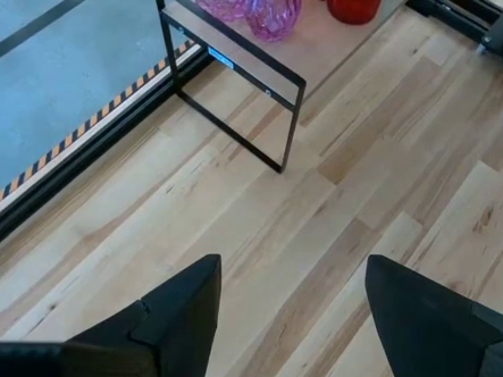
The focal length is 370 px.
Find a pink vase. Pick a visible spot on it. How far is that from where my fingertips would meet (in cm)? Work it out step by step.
Where the fingertips would meet: pixel (299, 271), depth ≈ 11.0 cm
Pink vase: pixel (275, 22), depth ≈ 38.4 cm
Ahead = object depth − fingertip depth = 38.4 − 11.0 = 27.4 cm
Right of the fingertips ≈ 0.0 cm
Down from the fingertips ≈ -21.3 cm
Distance = √(ahead² + right² + down²) = √(27.4² + 0.0² + (-21.3)²) = 34.7 cm
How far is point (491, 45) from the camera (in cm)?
59.2
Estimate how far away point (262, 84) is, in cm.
38.8
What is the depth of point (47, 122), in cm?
150.1
